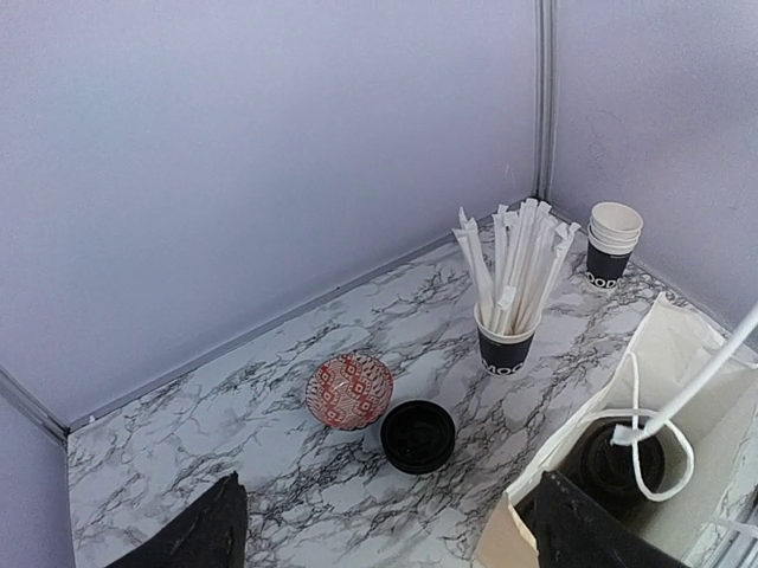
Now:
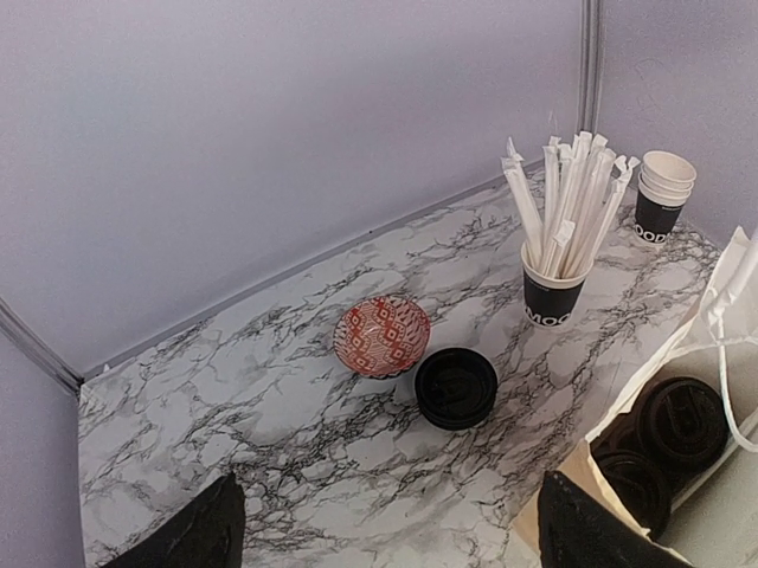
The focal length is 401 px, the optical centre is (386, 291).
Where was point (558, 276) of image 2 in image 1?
[508, 332]
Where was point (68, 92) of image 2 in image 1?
[53, 161]
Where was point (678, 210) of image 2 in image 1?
[625, 257]
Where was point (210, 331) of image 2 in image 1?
[190, 386]
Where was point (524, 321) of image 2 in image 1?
[481, 371]
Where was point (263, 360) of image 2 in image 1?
[242, 413]
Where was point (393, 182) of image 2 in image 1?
[358, 242]
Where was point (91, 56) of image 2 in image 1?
[75, 127]
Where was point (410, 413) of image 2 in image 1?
[378, 460]
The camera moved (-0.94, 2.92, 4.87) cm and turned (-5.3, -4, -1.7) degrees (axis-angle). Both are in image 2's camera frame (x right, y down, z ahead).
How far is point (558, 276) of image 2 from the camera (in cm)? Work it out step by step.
Same point in image 1: (508, 332)
Lens distortion: too large to triangulate
Estimated depth ≈ 42.9 cm
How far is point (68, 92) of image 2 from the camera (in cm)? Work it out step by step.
Same point in image 1: (53, 161)
Lens distortion: too large to triangulate
Estimated depth ≈ 35.7 cm
